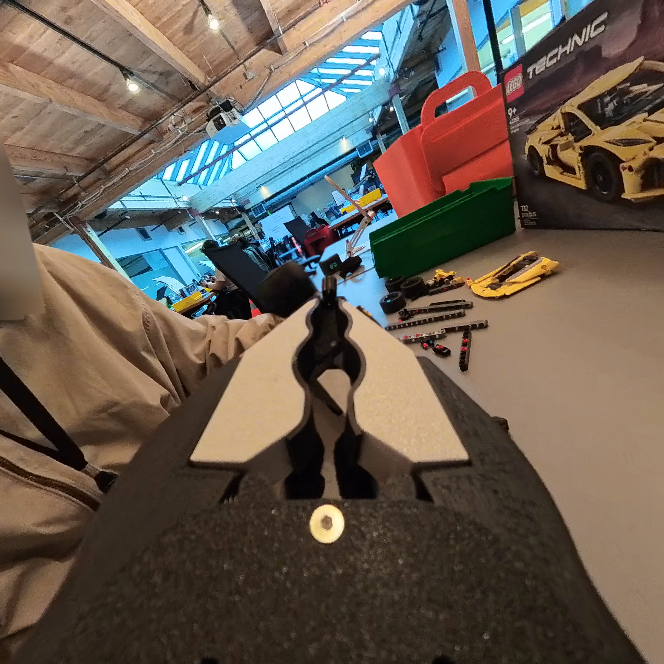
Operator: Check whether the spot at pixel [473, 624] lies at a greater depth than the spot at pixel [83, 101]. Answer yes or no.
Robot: no
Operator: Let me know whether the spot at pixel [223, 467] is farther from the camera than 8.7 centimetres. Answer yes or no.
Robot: no
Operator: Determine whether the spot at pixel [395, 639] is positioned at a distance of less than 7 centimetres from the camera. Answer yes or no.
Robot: yes
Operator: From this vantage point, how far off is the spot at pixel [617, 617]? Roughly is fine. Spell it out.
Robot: twelve centimetres
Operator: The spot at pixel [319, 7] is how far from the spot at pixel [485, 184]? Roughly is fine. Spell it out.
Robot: five hundred fourteen centimetres
